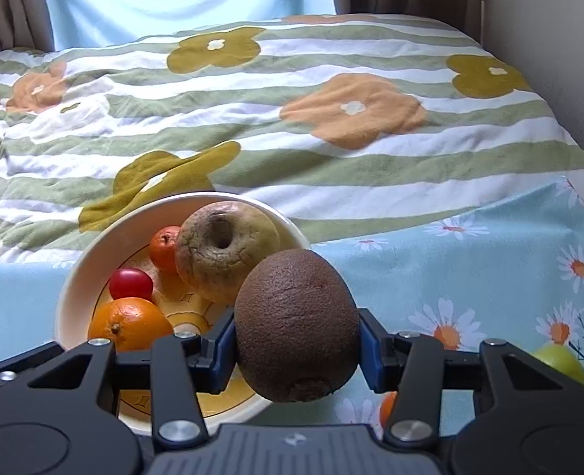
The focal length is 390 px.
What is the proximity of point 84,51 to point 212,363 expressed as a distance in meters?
1.302

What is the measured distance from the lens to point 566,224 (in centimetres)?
31.4

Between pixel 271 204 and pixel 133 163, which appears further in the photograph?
pixel 133 163

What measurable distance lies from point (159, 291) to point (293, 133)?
481 millimetres

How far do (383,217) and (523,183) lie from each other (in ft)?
0.816

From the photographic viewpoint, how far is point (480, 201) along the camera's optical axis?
55.6 cm

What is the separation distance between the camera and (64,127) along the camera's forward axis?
0.823 meters

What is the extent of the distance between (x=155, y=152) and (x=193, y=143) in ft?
0.257

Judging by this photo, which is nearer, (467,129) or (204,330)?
(204,330)

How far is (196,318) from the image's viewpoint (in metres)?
0.281

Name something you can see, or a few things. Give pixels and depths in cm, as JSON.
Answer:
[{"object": "brown kiwi", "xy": [297, 327], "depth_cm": 11.6}, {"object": "daisy cloth", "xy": [501, 268], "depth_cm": 29.3}]

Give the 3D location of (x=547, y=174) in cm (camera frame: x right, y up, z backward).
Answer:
(43.4, 10.3, -56.2)

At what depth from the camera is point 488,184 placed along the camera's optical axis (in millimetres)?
574

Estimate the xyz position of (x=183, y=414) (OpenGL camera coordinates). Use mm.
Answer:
(-19, -32, -64)

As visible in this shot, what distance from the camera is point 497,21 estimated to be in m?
1.028

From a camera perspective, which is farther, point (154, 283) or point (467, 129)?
point (467, 129)

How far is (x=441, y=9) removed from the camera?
1.157 metres

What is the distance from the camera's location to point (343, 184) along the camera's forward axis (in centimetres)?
62.4
